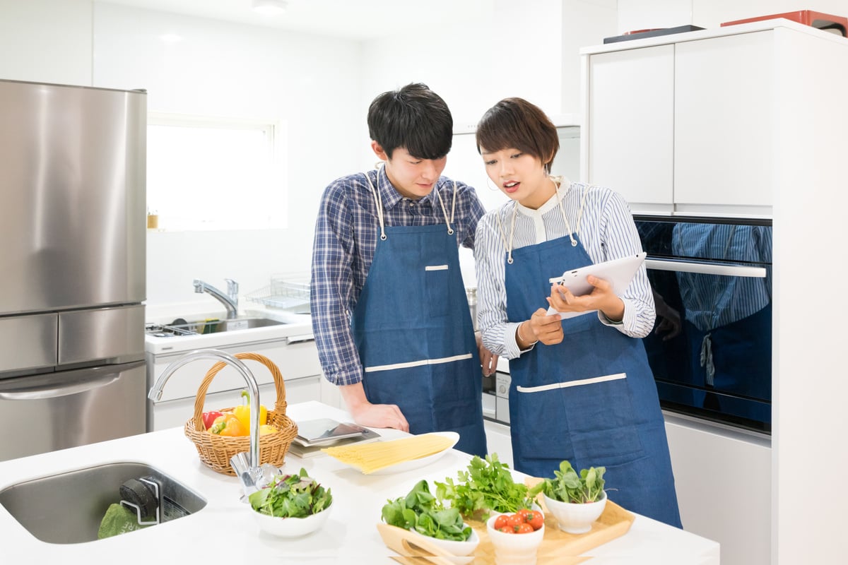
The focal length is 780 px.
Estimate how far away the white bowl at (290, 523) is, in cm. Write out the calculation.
Edges: (252, 513), (331, 509)
Real span ≈ 12.7 cm
Apparent span = √((331 - 252)² + (513 - 509)²) = 79 px
Depth = focal length · real span / apparent span = 780 · 12.7 / 79 = 125.4 cm
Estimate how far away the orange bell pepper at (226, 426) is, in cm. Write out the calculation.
Edges: (208, 429), (249, 433)
Real span ≈ 8.5 cm
Apparent span = √((249 - 208)² + (433 - 429)²) = 41 px
Depth = focal length · real span / apparent span = 780 · 8.5 / 41 = 161.7 cm
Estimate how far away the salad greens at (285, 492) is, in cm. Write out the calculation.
Edges: (255, 511), (322, 486)
Real span ≈ 11.7 cm
Apparent span = √((322 - 255)² + (511 - 486)²) = 72 px
Depth = focal length · real span / apparent span = 780 · 11.7 / 72 = 126.8 cm
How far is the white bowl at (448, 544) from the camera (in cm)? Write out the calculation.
Edges: (410, 530), (479, 543)
Real span ≈ 10.0 cm
Apparent span = √((479 - 410)² + (543 - 530)²) = 70 px
Depth = focal length · real span / apparent span = 780 · 10.0 / 70 = 111.4 cm
